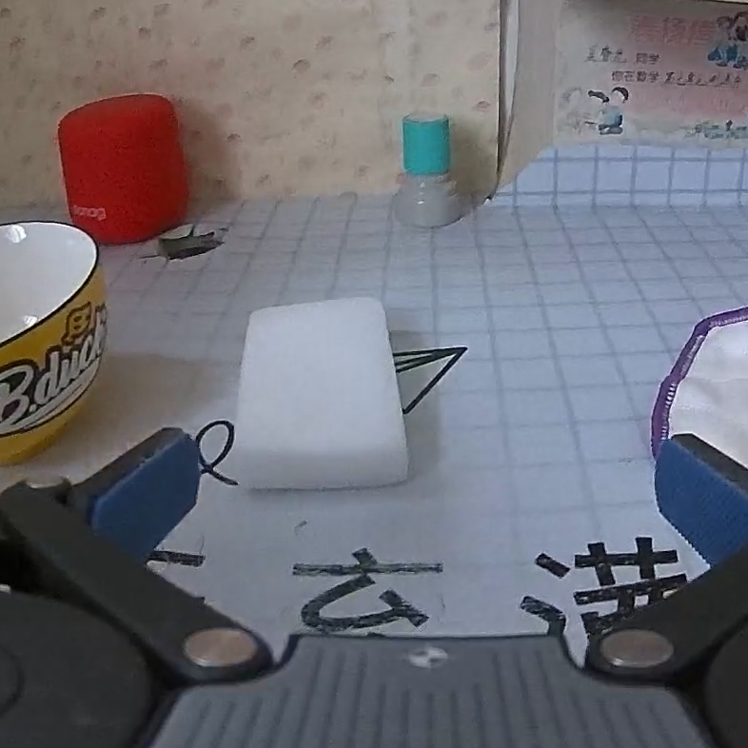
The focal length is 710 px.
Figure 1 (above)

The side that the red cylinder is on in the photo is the left.
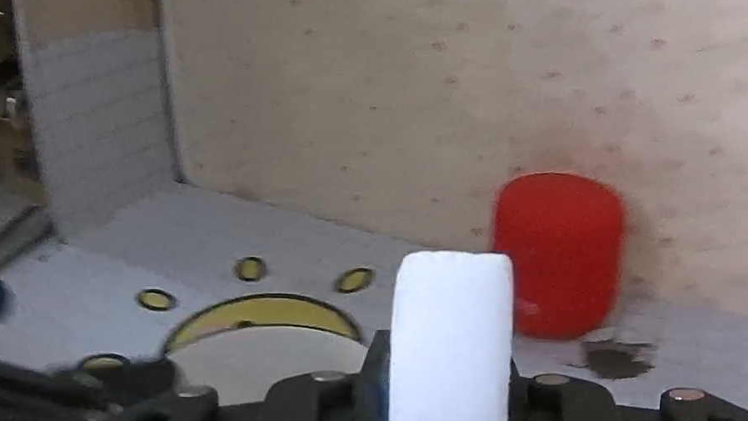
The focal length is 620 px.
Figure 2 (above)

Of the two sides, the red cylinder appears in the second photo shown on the right.
